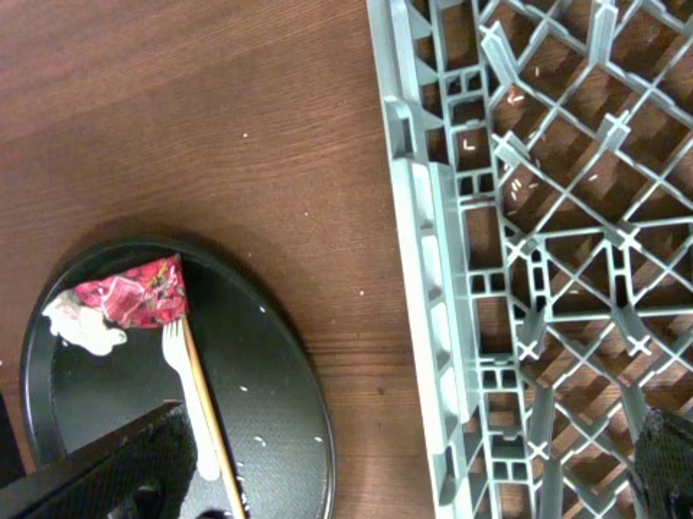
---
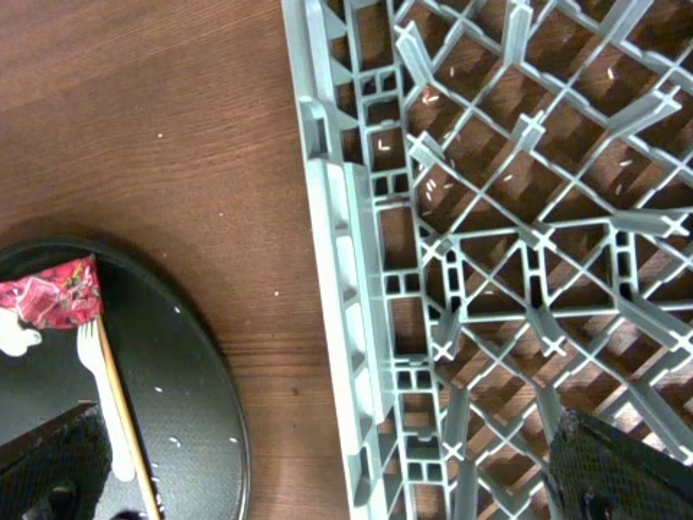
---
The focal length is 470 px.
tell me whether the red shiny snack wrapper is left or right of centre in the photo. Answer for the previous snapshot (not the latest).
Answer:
left
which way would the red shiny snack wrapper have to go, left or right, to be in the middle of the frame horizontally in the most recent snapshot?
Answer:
right
